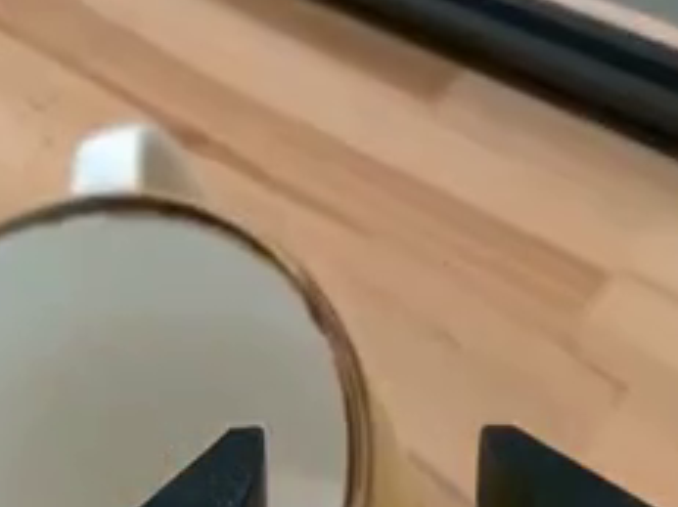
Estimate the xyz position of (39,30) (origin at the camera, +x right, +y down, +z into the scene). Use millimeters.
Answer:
(-124, -92, 392)

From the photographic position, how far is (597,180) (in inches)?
10.98

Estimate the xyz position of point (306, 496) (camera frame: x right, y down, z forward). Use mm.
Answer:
(-4, 33, 127)

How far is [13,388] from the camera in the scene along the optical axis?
15.2 cm

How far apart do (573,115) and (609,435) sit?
103 mm

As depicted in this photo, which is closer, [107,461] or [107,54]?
[107,461]

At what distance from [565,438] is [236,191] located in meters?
0.136

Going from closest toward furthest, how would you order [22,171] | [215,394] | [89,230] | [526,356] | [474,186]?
[215,394] → [89,230] → [526,356] → [474,186] → [22,171]

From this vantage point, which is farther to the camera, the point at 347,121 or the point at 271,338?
the point at 347,121

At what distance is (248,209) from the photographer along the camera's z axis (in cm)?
31.3

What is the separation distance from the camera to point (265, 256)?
0.486ft

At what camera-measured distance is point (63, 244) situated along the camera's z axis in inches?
6.46

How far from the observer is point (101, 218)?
164mm

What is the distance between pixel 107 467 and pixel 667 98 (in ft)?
0.661

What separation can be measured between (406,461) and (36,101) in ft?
0.703

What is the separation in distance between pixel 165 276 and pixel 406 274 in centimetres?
13.8

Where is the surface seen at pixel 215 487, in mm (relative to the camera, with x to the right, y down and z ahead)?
(-11, 21, 85)

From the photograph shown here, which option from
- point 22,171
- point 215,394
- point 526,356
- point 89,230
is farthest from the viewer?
point 22,171

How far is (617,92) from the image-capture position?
0.282m

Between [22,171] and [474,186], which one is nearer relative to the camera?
[474,186]

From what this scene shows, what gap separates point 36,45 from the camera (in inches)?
15.26

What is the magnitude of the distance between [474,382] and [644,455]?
0.047m

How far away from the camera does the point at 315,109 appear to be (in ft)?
1.073
